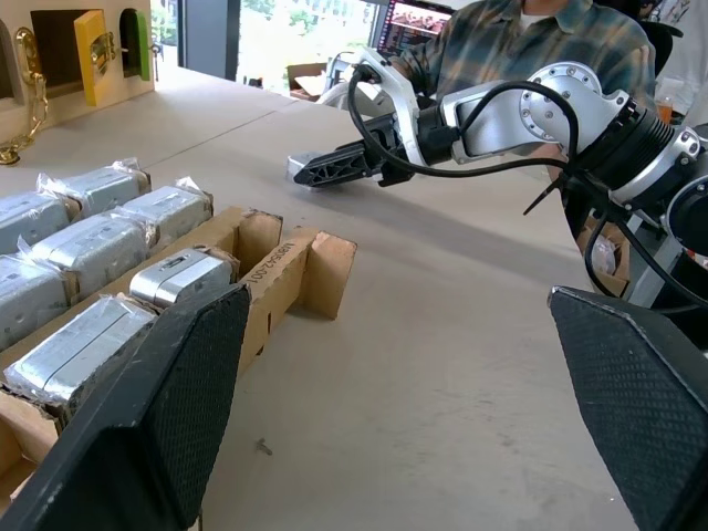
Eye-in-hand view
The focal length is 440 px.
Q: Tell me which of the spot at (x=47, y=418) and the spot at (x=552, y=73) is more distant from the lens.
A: spot at (x=552, y=73)
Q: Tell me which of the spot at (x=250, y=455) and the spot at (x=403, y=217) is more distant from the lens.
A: spot at (x=403, y=217)
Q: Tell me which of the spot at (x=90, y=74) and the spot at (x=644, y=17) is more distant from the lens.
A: spot at (x=644, y=17)
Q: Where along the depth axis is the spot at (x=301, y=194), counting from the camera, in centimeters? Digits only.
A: 39.4
